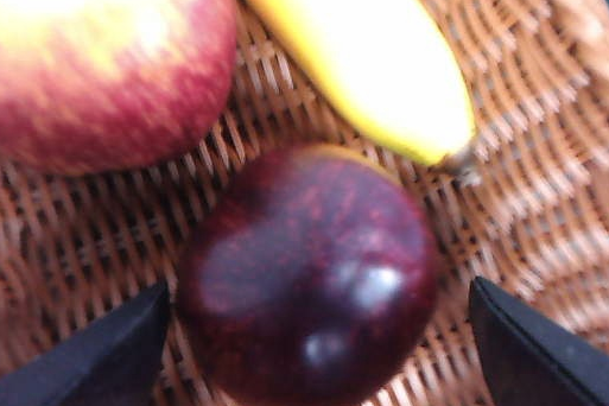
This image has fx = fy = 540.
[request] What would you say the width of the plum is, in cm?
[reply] Close to 5.0 centimetres.
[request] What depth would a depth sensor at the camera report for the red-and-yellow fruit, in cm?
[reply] It's roughly 10.6 centimetres from the lens.
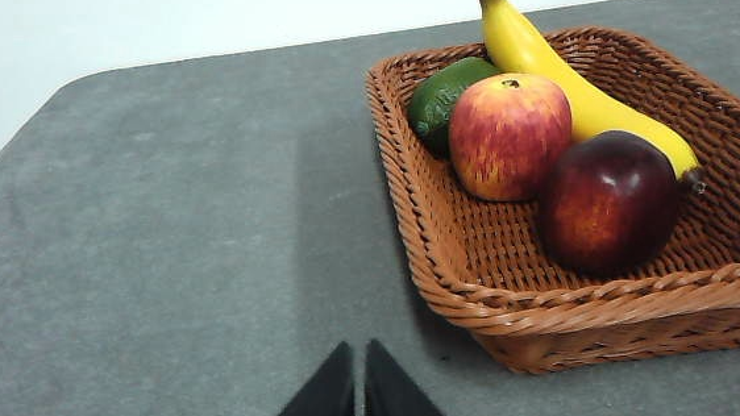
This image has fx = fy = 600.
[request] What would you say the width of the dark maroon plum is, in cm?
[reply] Close to 5.9 centimetres.
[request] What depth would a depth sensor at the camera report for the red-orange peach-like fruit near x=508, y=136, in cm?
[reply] It's roughly 32.1 centimetres from the lens.
